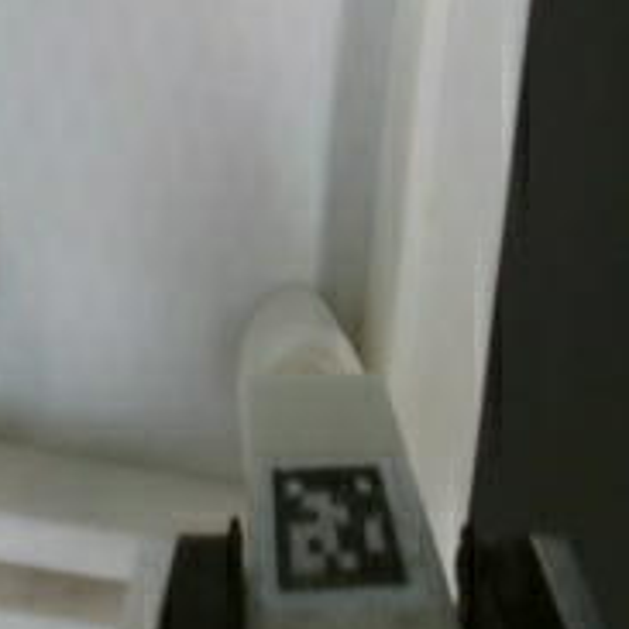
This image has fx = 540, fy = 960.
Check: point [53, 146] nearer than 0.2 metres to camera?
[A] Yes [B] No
A
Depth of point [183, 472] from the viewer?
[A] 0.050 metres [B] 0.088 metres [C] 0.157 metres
C
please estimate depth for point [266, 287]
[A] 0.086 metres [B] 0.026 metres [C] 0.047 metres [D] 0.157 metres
D
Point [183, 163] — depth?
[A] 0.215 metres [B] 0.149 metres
B
